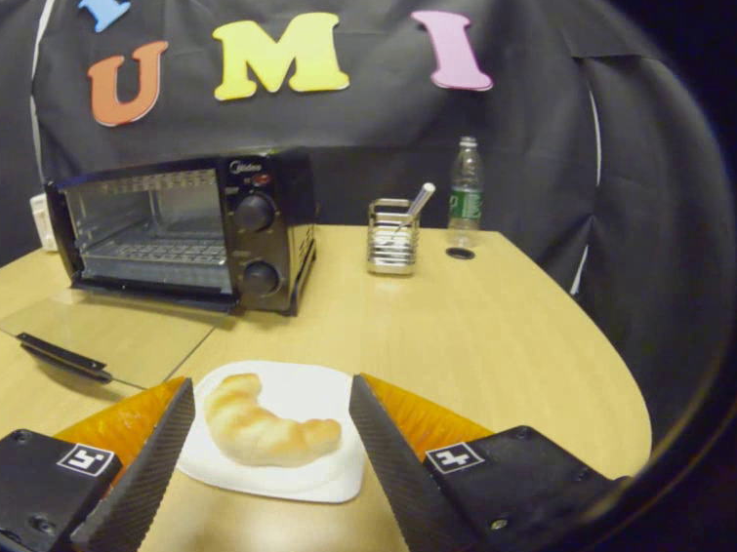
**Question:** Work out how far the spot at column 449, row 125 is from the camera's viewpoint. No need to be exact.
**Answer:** About 700 mm.

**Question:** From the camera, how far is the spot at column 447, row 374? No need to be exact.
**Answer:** About 288 mm.

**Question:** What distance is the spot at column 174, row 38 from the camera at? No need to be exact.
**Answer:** About 528 mm.

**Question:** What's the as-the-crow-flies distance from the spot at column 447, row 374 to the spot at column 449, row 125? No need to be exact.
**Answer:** About 681 mm.

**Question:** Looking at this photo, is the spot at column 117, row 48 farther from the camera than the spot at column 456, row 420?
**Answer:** Yep.

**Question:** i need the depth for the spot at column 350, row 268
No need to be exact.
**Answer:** About 512 mm.

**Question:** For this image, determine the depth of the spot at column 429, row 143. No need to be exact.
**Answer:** About 722 mm.

